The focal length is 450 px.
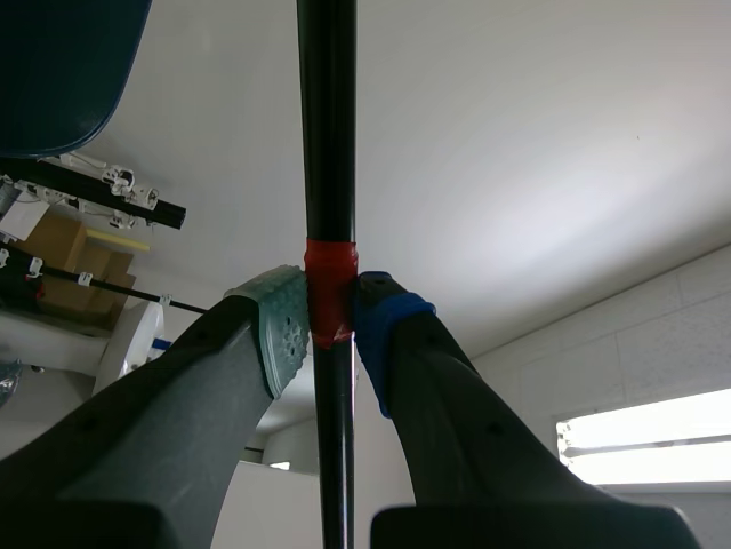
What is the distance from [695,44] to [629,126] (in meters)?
0.239

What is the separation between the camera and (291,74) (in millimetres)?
1185

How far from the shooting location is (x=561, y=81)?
3.683 feet

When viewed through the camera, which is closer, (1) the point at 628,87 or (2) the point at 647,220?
(1) the point at 628,87

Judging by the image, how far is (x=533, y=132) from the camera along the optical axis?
1.264m

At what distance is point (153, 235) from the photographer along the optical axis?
1.969 meters

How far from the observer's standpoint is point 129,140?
1466 millimetres

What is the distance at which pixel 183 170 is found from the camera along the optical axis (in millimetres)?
1568

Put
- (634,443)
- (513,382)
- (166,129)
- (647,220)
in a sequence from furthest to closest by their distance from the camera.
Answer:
1. (513,382)
2. (634,443)
3. (647,220)
4. (166,129)

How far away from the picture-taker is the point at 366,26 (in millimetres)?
1057

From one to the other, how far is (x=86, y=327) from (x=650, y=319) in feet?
8.126

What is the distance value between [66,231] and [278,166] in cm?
108.4

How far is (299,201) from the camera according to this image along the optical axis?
1.643m

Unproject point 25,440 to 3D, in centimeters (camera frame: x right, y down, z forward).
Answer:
(-147.3, 71.6, 187.1)

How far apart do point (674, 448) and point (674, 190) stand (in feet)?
2.865

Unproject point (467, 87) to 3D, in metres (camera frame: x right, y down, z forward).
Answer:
(0.249, -0.483, 1.167)

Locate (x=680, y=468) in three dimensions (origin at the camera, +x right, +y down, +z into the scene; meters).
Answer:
(1.024, 0.654, 1.469)

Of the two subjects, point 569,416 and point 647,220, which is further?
point 569,416

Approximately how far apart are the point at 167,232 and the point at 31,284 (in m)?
0.594

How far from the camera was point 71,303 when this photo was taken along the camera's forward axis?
1992 millimetres

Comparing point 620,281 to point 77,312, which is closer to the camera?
point 620,281

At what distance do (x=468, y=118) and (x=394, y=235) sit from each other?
0.621m

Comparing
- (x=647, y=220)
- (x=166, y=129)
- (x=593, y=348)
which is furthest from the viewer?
(x=593, y=348)
